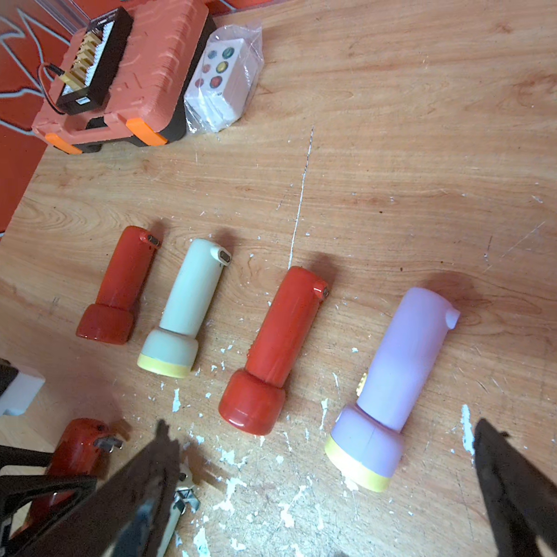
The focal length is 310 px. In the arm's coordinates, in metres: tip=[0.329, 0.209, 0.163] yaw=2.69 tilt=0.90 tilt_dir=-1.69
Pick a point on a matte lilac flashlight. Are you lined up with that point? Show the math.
Matte lilac flashlight: at (408, 357)
Where the gripper would land if it went straight down: (396, 424)
Error right in the image ≈ 0.010 m
Error up in the image ≈ 0.038 m
Image right, in the arm's axes = (cos(yaw), sin(yaw)) = (cos(2.69), sin(2.69)) = (-0.900, 0.436)
Image up, in the arm's axes = (-sin(yaw), cos(yaw)) = (-0.436, -0.900)
Move = error right * image right + error up * image up = 0.010 * (-0.900, 0.436) + 0.038 * (-0.436, -0.900) = (-0.026, -0.030) m
Target = tip + move = (0.329, 0.209) + (-0.026, -0.030) = (0.303, 0.179) m
Distance to move = sqrt((-0.026)^2 + (-0.030)^2) = 0.040 m
Lined up (within 0.02 m)? 0.040 >= 0.02, so no
